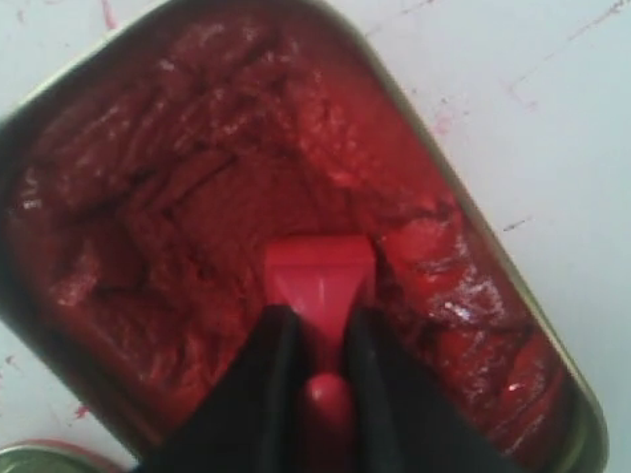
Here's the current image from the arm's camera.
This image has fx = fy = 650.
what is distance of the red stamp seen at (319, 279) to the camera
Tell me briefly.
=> 4.6 in.
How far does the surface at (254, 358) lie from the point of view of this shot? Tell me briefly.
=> Close to 4.0 in.
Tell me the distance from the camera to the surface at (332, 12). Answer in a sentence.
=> That's 6.7 in.
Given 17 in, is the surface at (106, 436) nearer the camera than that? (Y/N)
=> Y
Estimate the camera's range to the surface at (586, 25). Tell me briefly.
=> Maybe 7.0 in.
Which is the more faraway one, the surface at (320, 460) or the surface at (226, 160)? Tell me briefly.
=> the surface at (226, 160)
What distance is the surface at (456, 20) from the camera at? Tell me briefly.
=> Roughly 6.8 in from the viewpoint.
